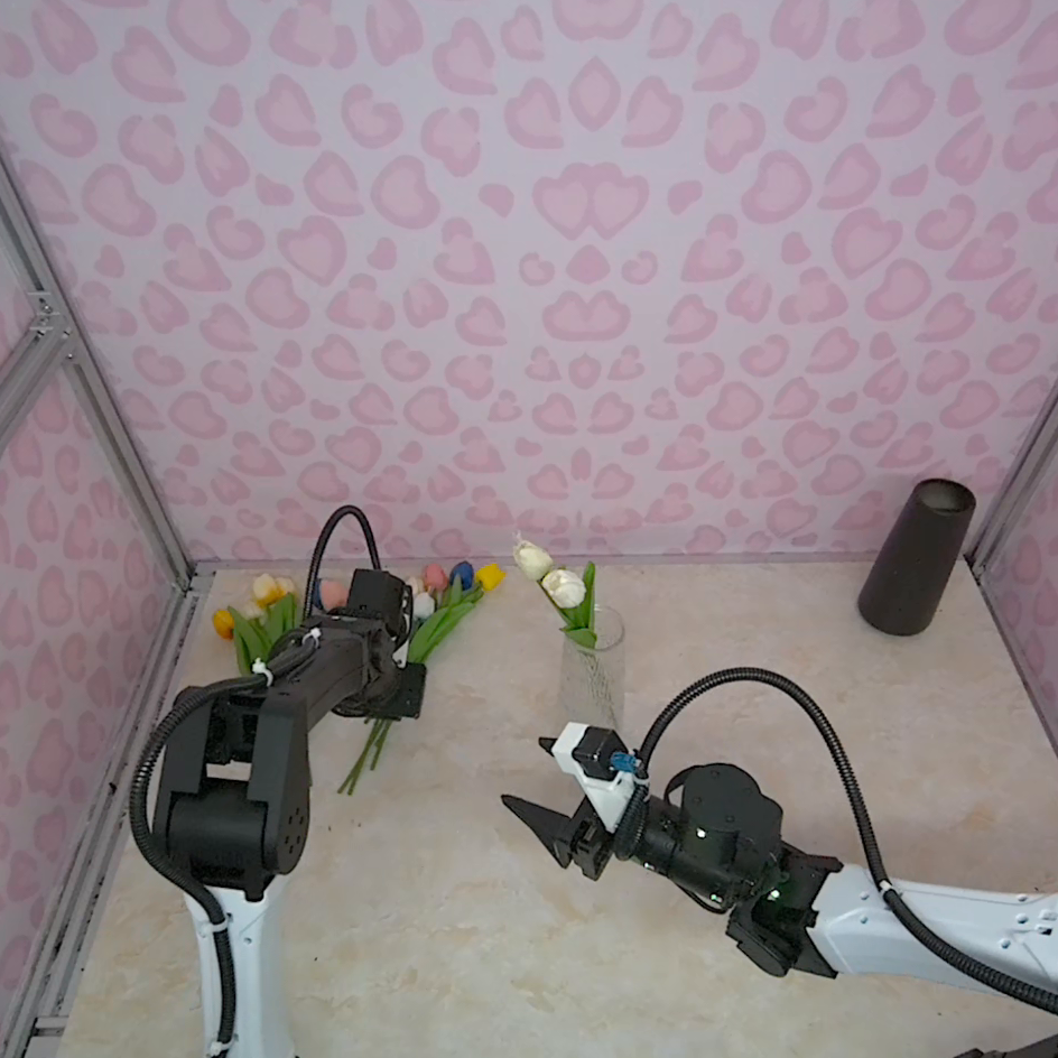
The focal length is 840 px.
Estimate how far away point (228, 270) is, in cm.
93.0
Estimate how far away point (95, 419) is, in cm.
102.9
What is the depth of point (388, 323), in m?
0.98
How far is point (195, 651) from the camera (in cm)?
113.8
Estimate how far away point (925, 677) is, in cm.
110.7
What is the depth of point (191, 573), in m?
1.24
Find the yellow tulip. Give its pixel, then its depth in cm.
(485, 581), 117.6 cm
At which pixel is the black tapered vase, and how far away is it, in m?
(907, 581), 1.100 m
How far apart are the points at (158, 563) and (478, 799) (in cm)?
60.4
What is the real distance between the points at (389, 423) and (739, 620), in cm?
54.3
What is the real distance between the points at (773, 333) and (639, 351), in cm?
16.0
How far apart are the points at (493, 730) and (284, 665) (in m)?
0.42
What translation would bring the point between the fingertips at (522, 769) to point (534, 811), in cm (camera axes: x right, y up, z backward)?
1.0, -2.7, 5.1
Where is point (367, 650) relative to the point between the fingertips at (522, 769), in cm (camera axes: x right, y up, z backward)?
-14.5, 10.6, -2.9
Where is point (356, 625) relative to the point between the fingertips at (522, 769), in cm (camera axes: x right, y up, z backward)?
-15.5, 12.9, -3.1
